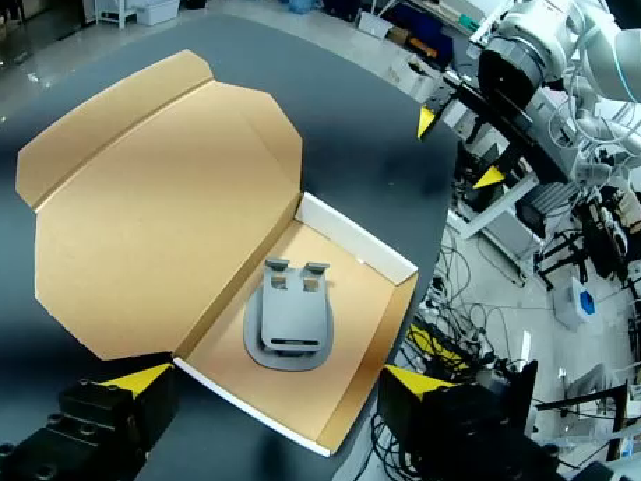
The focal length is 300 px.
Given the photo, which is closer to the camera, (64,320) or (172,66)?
(64,320)

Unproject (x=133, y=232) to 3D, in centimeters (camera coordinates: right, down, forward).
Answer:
(-12.3, -0.7, 16.8)

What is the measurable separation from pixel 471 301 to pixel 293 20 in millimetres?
3267

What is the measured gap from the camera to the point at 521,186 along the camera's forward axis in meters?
1.20

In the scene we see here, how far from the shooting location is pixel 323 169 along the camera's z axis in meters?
0.37

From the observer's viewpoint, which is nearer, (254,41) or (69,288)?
(69,288)

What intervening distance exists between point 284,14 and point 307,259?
143.62 inches

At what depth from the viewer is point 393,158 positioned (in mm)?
435

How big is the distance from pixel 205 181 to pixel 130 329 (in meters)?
0.12

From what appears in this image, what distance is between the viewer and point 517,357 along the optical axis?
138.8 cm

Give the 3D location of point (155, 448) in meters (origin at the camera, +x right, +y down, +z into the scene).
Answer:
(-0.127, 0.166, 0.165)

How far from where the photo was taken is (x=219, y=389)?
0.18 m

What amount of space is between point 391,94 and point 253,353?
56.5 cm

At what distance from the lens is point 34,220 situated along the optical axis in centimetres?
20.8

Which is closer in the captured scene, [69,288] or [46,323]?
[69,288]

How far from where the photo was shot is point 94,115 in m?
0.14

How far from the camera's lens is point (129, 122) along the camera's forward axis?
0.547 feet

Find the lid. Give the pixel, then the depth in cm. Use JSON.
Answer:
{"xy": [165, 202], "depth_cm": 18.7}
